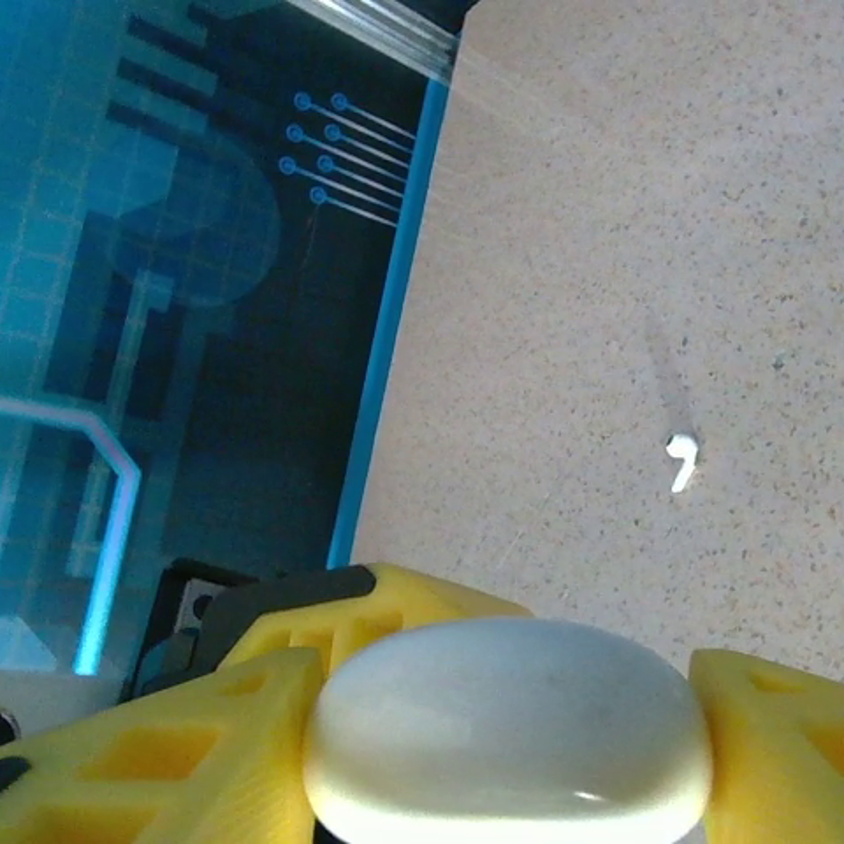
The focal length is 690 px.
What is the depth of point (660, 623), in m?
0.36
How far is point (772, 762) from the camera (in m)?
0.07
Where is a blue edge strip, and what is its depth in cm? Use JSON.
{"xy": [392, 334], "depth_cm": 75.9}
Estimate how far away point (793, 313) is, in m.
0.33
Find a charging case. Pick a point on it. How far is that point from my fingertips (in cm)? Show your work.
Where the fingertips would meet: at (507, 684), depth ≈ 9.3 cm
Charging case: at (509, 725), depth ≈ 7.2 cm
Ahead = object depth − fingertip depth = 7.2 − 9.3 = -2.1 cm
Right of the fingertips ≈ 0.0 cm
Down from the fingertips ≈ -0.3 cm
Total distance = √(ahead² + right² + down²) = √((-2.1)² + 0.0² + (-0.3)²) = 2.1 cm
